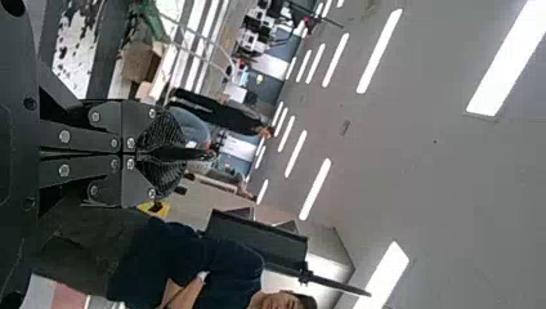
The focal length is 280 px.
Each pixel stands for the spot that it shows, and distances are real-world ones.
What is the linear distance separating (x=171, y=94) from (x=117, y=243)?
3.57 m

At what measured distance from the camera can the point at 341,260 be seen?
2.84 metres

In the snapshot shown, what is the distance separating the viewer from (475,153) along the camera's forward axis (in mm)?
1902

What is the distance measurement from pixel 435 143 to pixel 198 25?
3.71 meters

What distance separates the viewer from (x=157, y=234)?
1.08 metres

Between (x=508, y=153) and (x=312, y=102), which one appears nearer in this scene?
(x=508, y=153)

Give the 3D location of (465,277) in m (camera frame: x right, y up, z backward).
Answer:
(1.147, -0.742, -1.650)

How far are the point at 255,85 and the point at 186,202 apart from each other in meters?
9.07

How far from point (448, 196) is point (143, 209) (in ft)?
8.23

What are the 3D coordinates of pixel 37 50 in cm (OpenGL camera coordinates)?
(-126.2, 55.1, -148.6)

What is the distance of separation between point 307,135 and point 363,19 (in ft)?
8.87

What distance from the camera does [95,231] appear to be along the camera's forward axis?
1.01m

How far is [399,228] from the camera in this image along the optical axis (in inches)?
93.76

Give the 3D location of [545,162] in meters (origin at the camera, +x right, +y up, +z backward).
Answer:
(1.436, -0.051, -1.462)

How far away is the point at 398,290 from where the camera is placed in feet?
7.00

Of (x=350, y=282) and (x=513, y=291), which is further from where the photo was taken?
(x=350, y=282)

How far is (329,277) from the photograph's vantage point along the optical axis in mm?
2800

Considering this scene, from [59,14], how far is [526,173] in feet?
8.96

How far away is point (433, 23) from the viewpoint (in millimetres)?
3073

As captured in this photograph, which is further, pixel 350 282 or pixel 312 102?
pixel 312 102

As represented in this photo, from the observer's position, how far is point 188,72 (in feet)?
15.99

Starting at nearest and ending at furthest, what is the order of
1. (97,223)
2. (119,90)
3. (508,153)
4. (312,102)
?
(97,223) → (508,153) → (119,90) → (312,102)

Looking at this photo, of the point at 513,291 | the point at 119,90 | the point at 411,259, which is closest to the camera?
the point at 513,291
